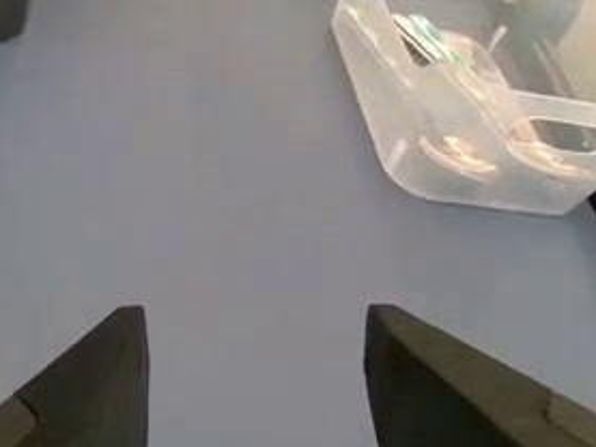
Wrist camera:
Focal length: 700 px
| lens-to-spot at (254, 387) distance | 0.282 m. |
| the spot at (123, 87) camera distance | 0.377 m. |
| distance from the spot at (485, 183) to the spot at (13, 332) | 0.257 m. |
